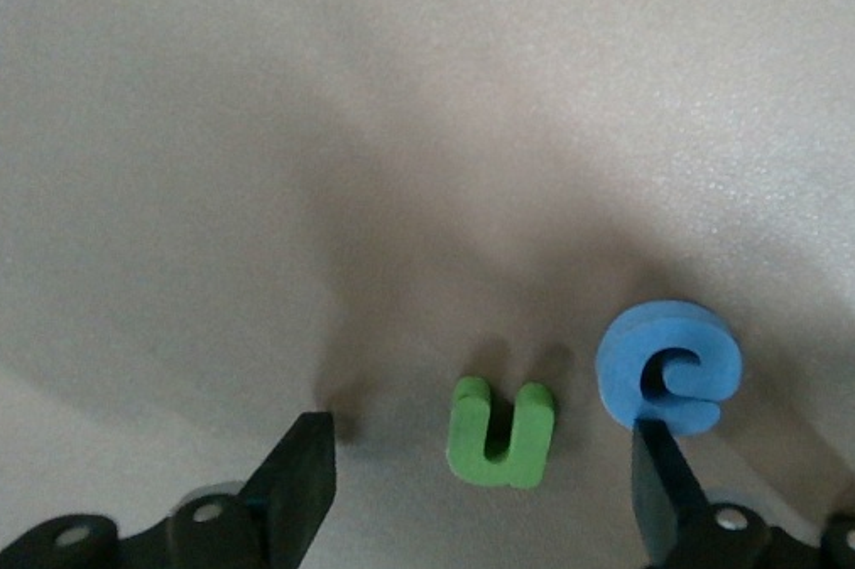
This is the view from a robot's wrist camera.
Input: What is the current distance between the fingertips and the small green u-shaped letter at pixel (480, 461)? Reply in plain English.
Output: 0.8 inches in a straight line.
